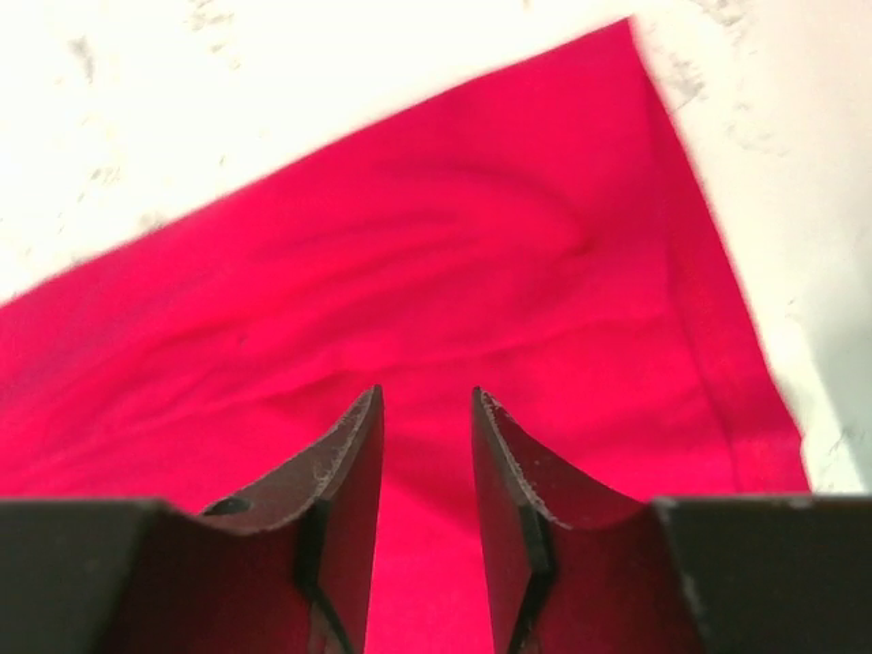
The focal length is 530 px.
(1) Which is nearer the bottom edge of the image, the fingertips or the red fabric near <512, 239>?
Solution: the fingertips
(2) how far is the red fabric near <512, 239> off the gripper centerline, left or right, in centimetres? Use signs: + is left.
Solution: -3.9
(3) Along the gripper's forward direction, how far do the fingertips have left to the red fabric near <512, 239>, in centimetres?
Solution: 10.9
